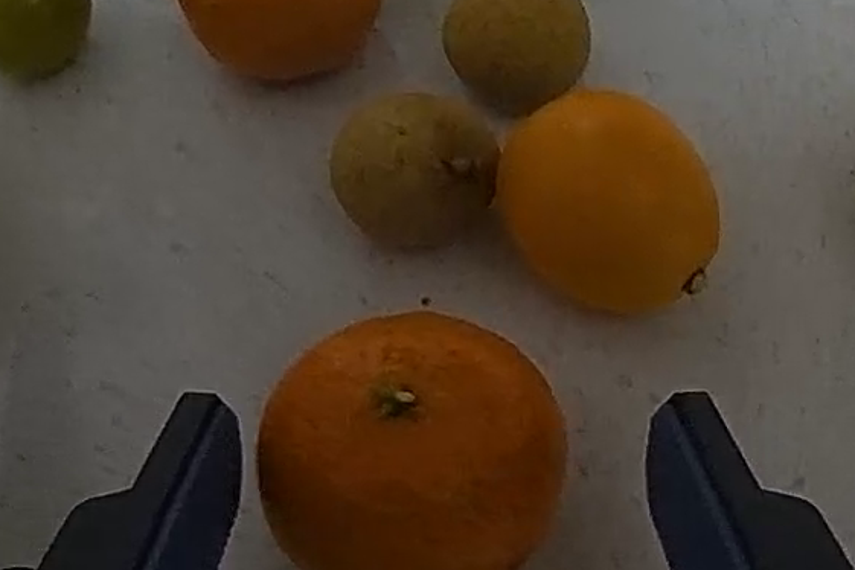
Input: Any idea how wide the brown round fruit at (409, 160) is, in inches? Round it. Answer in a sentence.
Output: Width-wise, the brown round fruit at (409, 160) comes in at 1 inch.
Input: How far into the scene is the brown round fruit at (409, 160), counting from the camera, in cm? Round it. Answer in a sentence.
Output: In camera coordinates, the brown round fruit at (409, 160) has a depth of 15 centimeters.
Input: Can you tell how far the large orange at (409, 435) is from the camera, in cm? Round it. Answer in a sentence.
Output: The depth of the large orange at (409, 435) is 11 centimeters.
